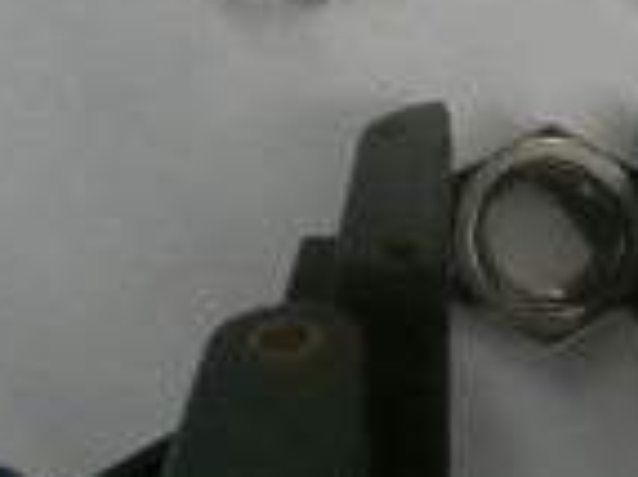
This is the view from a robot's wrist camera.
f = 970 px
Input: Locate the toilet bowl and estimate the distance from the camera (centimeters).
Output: Not in the image
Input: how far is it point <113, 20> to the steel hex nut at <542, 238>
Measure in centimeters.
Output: 5.5 cm
